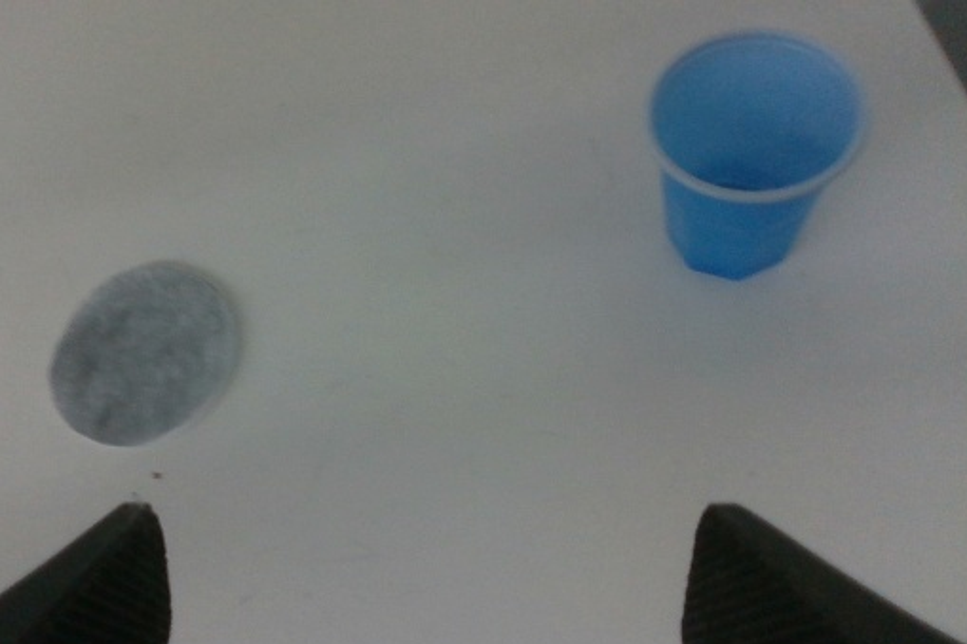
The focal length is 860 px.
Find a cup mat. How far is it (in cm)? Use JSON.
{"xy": [145, 352], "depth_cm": 39.3}
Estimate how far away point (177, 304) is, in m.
0.40
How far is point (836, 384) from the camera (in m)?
0.32
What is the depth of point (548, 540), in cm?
31.7
